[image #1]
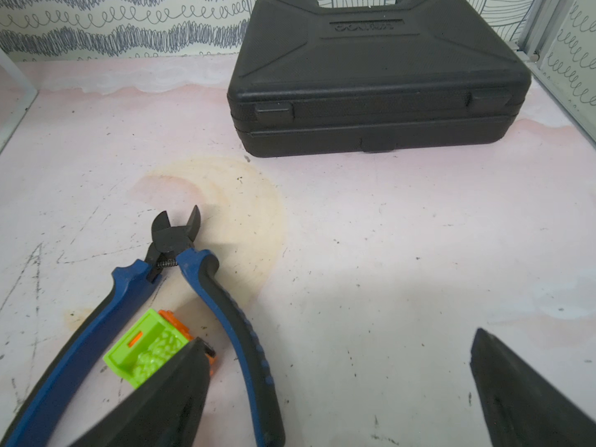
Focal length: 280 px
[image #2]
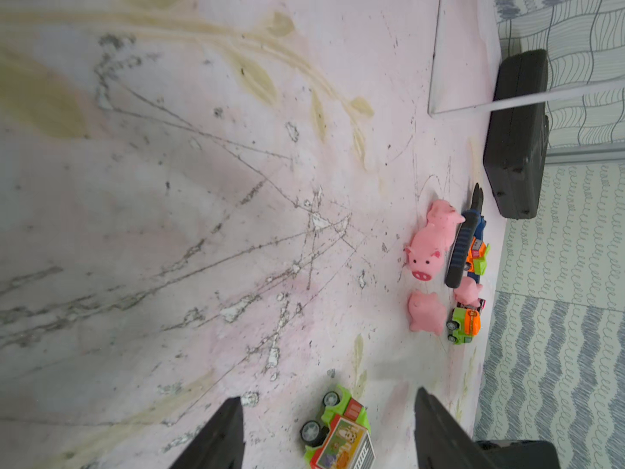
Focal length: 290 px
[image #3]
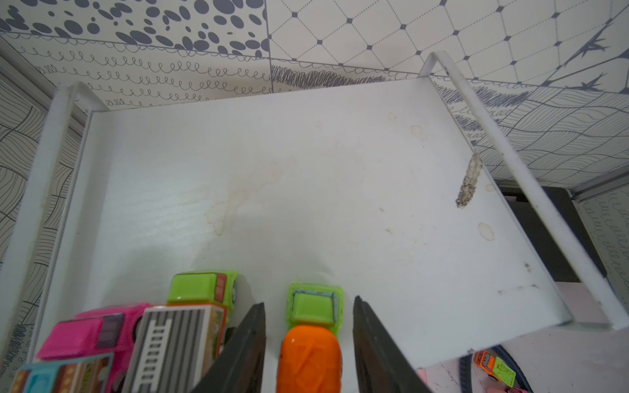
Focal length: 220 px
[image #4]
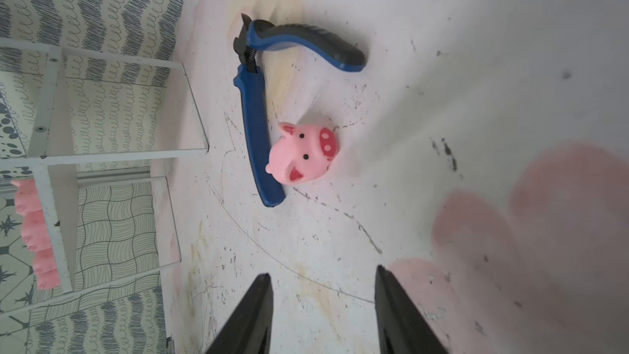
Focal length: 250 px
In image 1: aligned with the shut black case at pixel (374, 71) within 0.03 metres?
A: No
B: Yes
A: No
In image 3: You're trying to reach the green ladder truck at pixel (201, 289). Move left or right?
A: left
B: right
A: left
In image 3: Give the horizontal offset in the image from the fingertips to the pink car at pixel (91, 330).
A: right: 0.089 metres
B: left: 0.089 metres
B: left: 0.089 metres
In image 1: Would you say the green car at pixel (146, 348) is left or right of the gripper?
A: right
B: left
B: left
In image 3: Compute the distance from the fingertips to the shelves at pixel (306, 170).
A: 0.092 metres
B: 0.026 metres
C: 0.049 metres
A: 0.092 metres
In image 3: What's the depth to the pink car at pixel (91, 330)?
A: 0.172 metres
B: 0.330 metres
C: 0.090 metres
C: 0.090 metres
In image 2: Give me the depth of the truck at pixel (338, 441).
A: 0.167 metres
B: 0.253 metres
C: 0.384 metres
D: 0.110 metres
A: 0.167 metres
